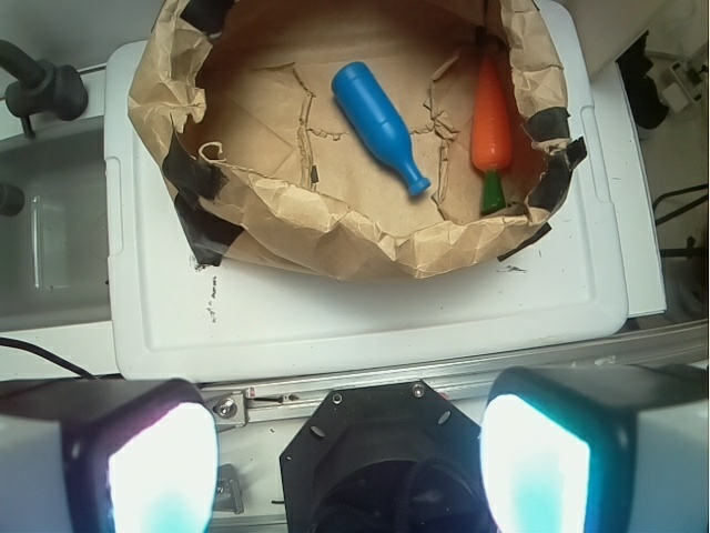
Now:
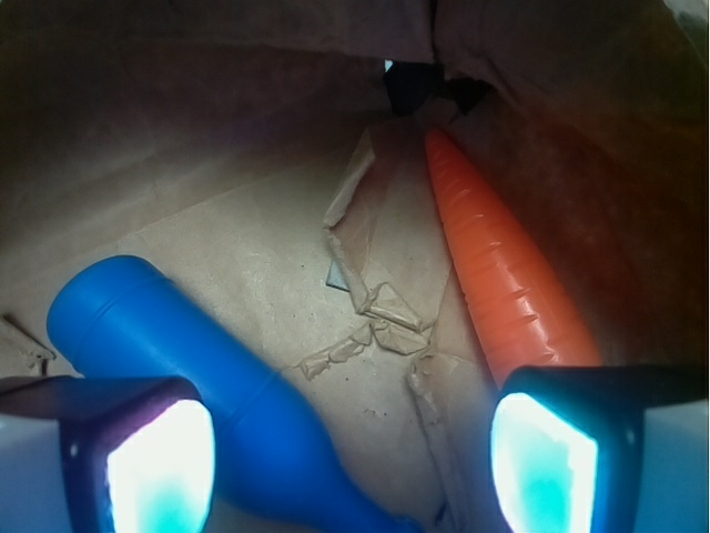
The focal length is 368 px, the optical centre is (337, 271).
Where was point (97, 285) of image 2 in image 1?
[353, 70]
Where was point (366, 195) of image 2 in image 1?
[451, 74]
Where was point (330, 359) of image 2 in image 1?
[415, 131]
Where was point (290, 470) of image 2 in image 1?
[397, 143]
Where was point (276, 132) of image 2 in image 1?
[424, 37]
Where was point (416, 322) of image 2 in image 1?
[451, 127]
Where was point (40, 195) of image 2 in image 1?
[324, 33]
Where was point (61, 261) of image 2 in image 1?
[325, 62]
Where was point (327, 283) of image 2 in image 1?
[423, 104]
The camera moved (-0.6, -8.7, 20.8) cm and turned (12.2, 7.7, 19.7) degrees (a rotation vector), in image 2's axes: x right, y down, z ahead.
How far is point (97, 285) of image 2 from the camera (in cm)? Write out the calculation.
Match in image 1: (353, 70)
Lens distortion: too large to triangulate
Estimated depth ~ 9.2 cm
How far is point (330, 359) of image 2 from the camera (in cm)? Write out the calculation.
Match in image 1: (415, 131)
Lens distortion: small
With the camera's turn undone = (415, 131) rotated by (-12.2, -7.7, -19.7) degrees = (327, 207)
Shift in y = 207 - 359 = -152 px
Pixels from centre = 207 - 271 = -64 px
Depth = (focal length * move down - pixels from centre * move ahead) / shift = (368 * (-8.7) - (-64) * 20.8) / (-152) = (-3201.6 - (-1331.2)) / (-152) = -1870.4 / (-152) = 12.3 cm
